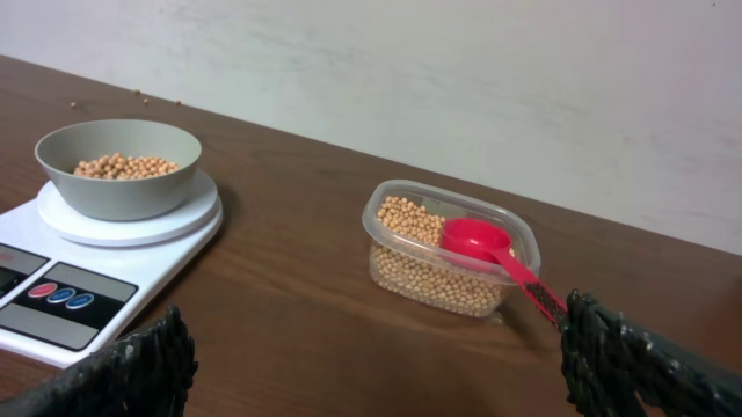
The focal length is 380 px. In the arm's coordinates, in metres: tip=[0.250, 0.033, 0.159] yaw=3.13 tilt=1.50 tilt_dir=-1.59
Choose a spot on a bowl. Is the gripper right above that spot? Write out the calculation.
Bowl: pixel (118, 170)
Where the gripper would land: below the image
Error right in the image ≈ -0.210 m
Error up in the image ≈ 0.239 m
Image right, in the arm's axes = (cos(yaw), sin(yaw)) = (cos(3.13), sin(3.13)) = (-1.000, 0.012)
Image up, in the arm's axes = (-sin(yaw), cos(yaw)) = (-0.012, -1.000)
Move = error right * image right + error up * image up = -0.210 * (-1.000, 0.012) + 0.239 * (-0.012, -1.000) = (0.207, -0.242) m
Target = tip + move = (0.250, 0.033) + (0.207, -0.242) = (0.457, -0.209) m
Length of the move = sqrt(0.207^2 + (-0.242)^2) = 0.318 m
Lined up (within 0.02 m)? 0.318 >= 0.02, so no
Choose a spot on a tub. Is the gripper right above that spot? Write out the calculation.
Tub: pixel (431, 279)
Where the gripper would land: below the image
Error right in the image ≈ 0.079 m
Error up in the image ≈ 0.190 m
Image right, in the arm's axes = (cos(yaw), sin(yaw)) = (cos(3.13), sin(3.13)) = (-1.000, 0.012)
Image up, in the arm's axes = (-sin(yaw), cos(yaw)) = (-0.012, -1.000)
Move = error right * image right + error up * image up = 0.079 * (-1.000, 0.012) + 0.190 * (-0.012, -1.000) = (-0.081, -0.189) m
Target = tip + move = (0.250, 0.033) + (-0.081, -0.189) = (0.169, -0.156) m
Length of the move = sqrt((-0.081)^2 + (-0.189)^2) = 0.206 m
Lined up (within 0.02 m)? 0.206 >= 0.02, so no
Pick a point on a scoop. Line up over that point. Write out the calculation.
Scoop: pixel (487, 246)
Where the gripper would land: below the image
Error right in the image ≈ 0.127 m
Error up in the image ≈ 0.215 m
Image right, in the arm's axes = (cos(yaw), sin(yaw)) = (cos(3.13), sin(3.13)) = (-1.000, 0.012)
Image up, in the arm's axes = (-sin(yaw), cos(yaw)) = (-0.012, -1.000)
Move = error right * image right + error up * image up = 0.127 * (-1.000, 0.012) + 0.215 * (-0.012, -1.000) = (-0.130, -0.213) m
Target = tip + move = (0.250, 0.033) + (-0.130, -0.213) = (0.120, -0.180) m
Length of the move = sqrt((-0.130)^2 + (-0.213)^2) = 0.250 m
Lined up before the move (within 0.02 m)? 0.250 >= 0.02, so no
